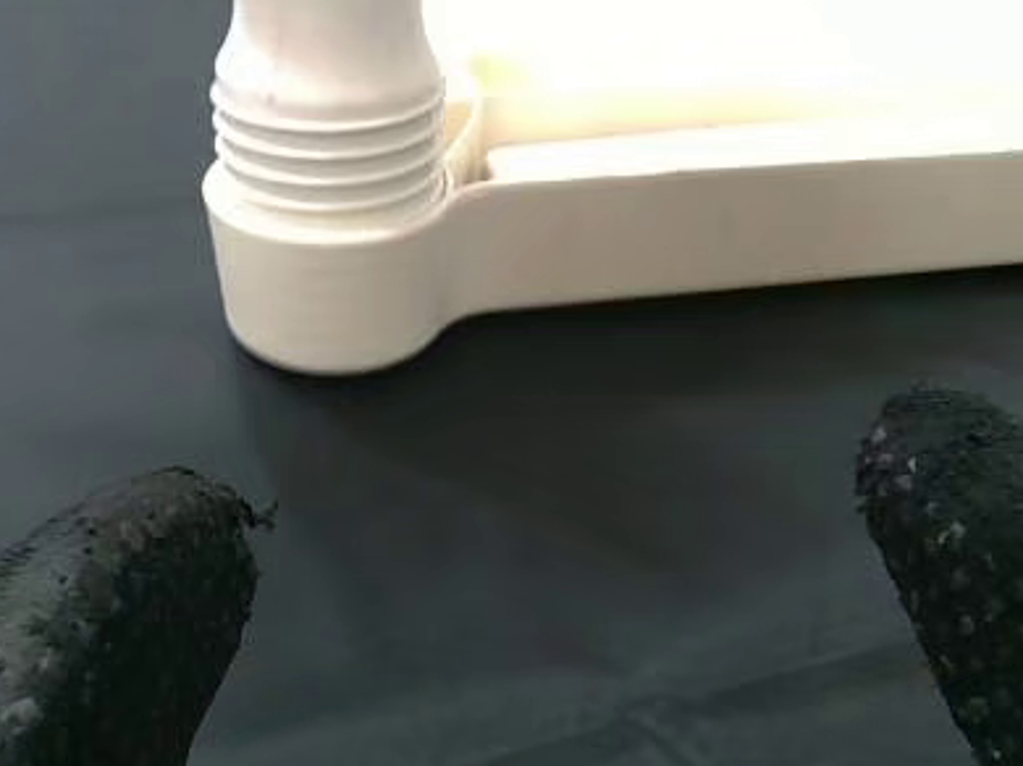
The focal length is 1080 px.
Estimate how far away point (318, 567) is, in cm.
20.0
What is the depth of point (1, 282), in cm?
27.0
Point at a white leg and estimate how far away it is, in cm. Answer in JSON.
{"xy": [326, 174], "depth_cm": 21.5}
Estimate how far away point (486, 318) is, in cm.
26.6
